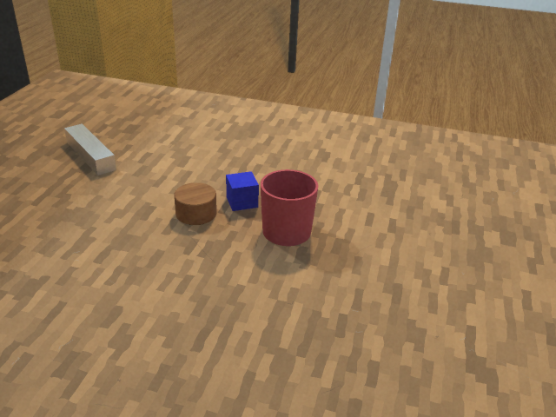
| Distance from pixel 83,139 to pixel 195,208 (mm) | 224 millimeters |
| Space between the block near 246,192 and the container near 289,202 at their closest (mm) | 27 millimeters |
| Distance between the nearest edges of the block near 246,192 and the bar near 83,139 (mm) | 154 millimeters |
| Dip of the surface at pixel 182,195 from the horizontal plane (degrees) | 0° |
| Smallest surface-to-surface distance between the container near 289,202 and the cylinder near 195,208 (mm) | 55 millimeters |
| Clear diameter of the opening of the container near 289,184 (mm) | 55 millimeters |
